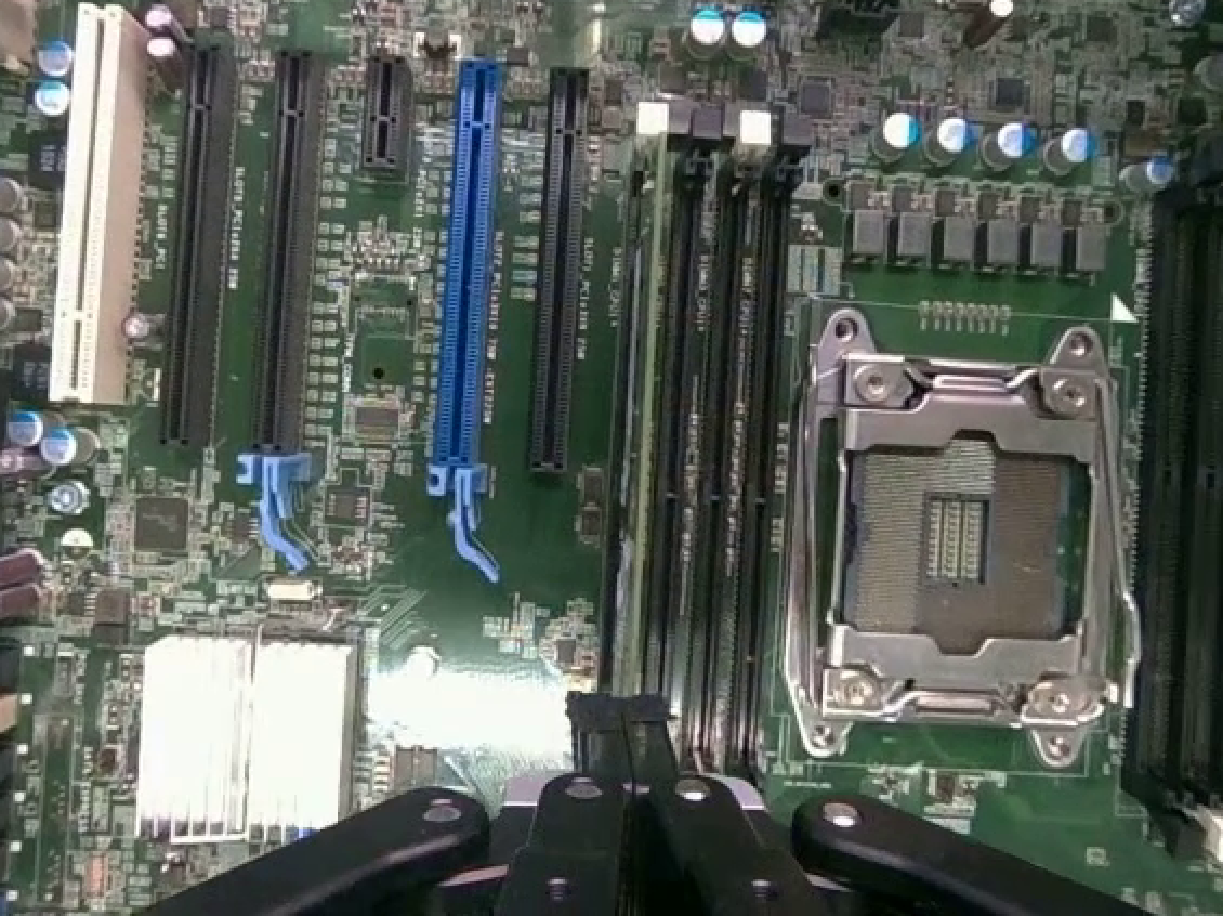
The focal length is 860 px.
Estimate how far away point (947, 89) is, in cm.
20.0
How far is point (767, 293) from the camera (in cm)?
19.6
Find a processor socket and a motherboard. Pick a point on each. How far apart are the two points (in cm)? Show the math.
Processor socket: at (957, 581), depth ≈ 19.6 cm
Motherboard: at (520, 299), depth ≈ 19.7 cm
Difference across the image ≈ 12.0 cm
Depth difference = 19.7 - 19.6 = 0.1 cm
Total distance = √(difference across the image² + depth difference²) = √(12.0² + 0.1²) = 12.0 cm
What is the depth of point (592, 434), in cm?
19.6
